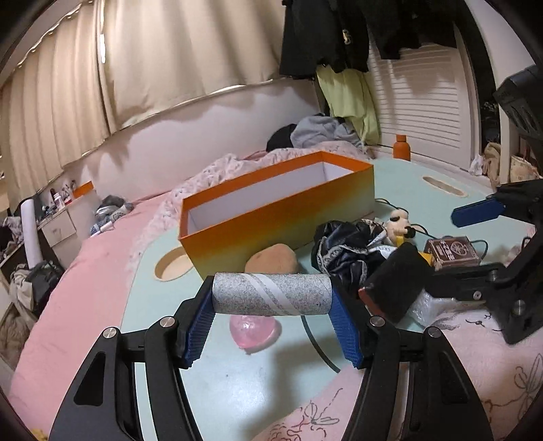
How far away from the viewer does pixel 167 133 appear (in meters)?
1.215

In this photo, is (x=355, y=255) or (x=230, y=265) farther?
(x=230, y=265)

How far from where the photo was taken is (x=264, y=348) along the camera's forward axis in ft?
0.483

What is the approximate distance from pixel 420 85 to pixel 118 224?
1.736 m

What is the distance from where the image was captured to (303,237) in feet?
0.761

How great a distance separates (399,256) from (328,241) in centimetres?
6.8

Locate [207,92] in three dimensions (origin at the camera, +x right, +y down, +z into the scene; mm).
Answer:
(-416, -891, 1128)

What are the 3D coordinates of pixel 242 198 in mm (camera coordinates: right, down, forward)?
(-42, -42, 314)

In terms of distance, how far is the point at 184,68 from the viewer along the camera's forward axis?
1002 mm

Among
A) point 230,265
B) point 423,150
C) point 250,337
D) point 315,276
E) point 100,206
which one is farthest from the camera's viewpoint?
point 100,206

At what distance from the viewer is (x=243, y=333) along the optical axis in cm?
16.3

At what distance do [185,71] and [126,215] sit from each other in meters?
1.048

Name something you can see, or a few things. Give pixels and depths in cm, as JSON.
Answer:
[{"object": "grey speckled roll", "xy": [272, 294], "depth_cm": 10.5}, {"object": "brown plush", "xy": [272, 260], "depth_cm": 19.8}, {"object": "orange bottle", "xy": [401, 147], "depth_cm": 62.4}, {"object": "orange box", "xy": [282, 217], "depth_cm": 21.2}, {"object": "mint table", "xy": [238, 380], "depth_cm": 12.6}]

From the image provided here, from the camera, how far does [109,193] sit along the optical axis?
124.9 centimetres

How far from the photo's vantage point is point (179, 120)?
1200mm

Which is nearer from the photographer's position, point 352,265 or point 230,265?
point 352,265

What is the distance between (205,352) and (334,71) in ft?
3.838

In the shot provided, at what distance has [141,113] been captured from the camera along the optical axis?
43.09 inches
